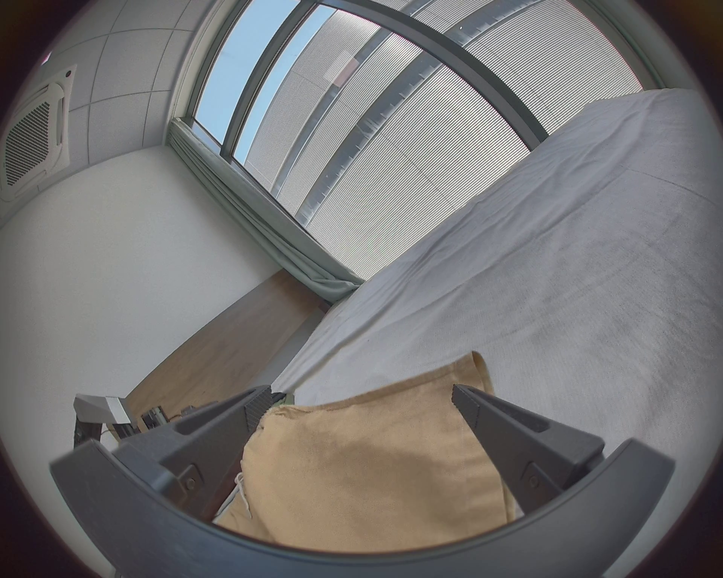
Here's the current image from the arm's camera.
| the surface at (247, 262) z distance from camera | 128.7 centimetres |
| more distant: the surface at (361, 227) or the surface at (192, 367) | the surface at (361, 227) |
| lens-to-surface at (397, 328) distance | 38.8 centimetres |
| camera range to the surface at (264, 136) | 106.2 centimetres |
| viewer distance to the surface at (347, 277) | 127.6 centimetres |
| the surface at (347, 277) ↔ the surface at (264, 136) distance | 117.7 centimetres |
